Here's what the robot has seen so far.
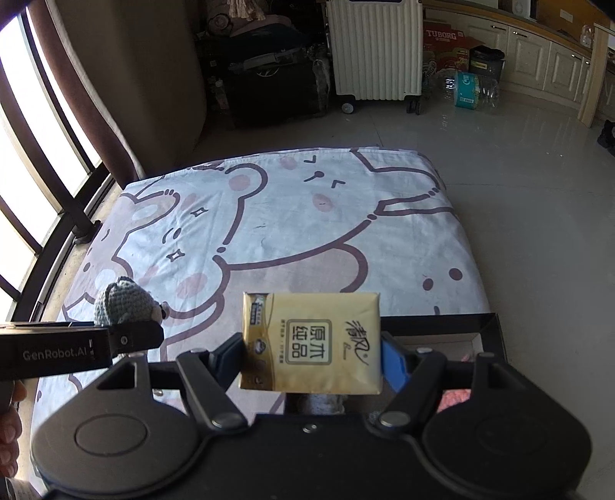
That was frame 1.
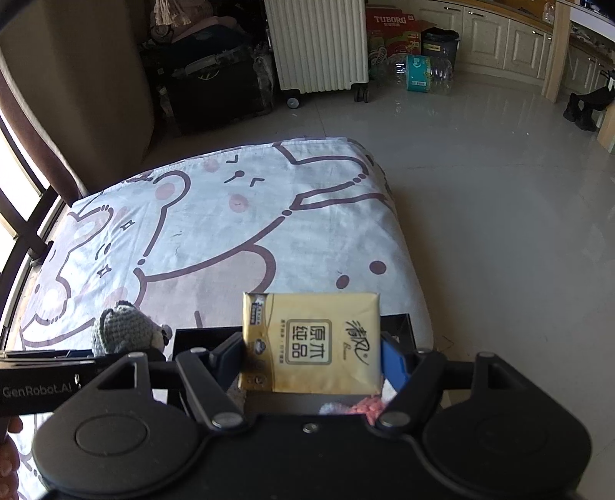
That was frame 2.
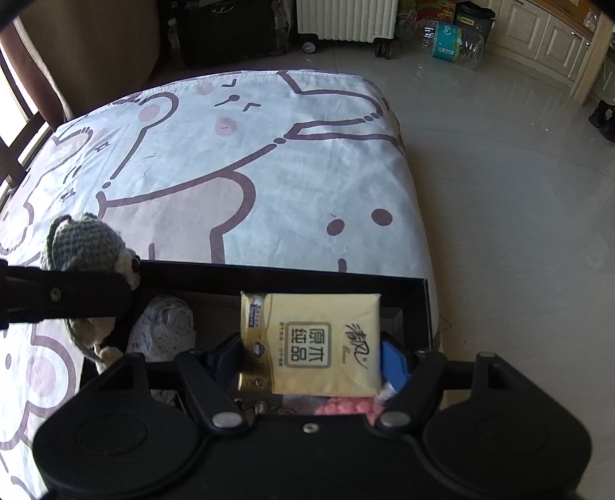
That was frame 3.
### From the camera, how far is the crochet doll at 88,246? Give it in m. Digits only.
0.094

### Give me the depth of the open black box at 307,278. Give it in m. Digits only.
0.159

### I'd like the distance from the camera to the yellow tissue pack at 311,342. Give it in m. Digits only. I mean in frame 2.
0.124

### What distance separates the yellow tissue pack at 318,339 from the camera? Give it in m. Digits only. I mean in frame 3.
0.124

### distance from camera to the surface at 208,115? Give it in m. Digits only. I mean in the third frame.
0.342

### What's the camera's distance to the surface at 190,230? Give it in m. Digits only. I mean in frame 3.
0.248

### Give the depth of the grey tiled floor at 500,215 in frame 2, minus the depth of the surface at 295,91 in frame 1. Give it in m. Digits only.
-0.349

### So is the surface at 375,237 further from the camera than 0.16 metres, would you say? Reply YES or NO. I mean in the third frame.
YES

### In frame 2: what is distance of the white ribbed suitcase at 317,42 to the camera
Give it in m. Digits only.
0.794

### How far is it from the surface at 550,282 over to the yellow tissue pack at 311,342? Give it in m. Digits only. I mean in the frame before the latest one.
0.612

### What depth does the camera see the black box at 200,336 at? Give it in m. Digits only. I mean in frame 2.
0.222

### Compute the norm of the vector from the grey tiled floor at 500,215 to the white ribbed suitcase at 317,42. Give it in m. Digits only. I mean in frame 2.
0.836

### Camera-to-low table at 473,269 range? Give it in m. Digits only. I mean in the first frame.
0.353

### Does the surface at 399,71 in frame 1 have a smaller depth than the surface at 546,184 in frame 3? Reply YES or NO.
NO

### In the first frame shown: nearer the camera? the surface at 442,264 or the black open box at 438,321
black open box at 438,321

